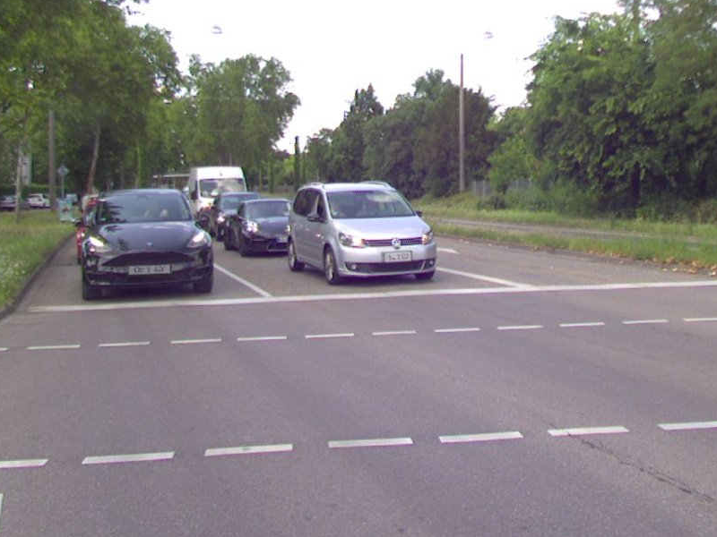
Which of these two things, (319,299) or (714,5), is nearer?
(319,299)

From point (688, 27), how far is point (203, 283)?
2172 centimetres

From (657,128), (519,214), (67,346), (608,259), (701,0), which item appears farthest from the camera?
(519,214)

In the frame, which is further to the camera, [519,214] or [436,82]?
[436,82]

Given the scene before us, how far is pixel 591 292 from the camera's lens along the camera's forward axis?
12.7 m

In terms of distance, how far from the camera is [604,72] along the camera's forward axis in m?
32.7

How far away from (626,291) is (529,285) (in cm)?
167

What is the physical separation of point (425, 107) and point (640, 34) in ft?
129

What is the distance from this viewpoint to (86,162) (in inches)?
2666

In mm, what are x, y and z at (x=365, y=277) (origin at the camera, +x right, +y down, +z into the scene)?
(120, 110, 13719)

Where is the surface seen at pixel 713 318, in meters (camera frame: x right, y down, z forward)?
(3.96, 0.54, 9.84)

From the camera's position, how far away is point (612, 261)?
17169 mm

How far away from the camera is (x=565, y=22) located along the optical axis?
35819 millimetres

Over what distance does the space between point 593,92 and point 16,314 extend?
27.0 meters

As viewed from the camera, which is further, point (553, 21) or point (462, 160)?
point (462, 160)

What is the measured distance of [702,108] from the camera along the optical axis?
93.7 ft

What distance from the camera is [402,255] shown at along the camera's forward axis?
1377cm

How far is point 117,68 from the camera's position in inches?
1693

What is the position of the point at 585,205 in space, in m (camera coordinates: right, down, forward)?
(10.66, -2.88, 41.27)

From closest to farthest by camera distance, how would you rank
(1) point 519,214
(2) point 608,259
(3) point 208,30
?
(2) point 608,259, (3) point 208,30, (1) point 519,214

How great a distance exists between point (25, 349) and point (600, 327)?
5954 mm

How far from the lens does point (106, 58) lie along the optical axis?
43.2 m

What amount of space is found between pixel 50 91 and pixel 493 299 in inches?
1280
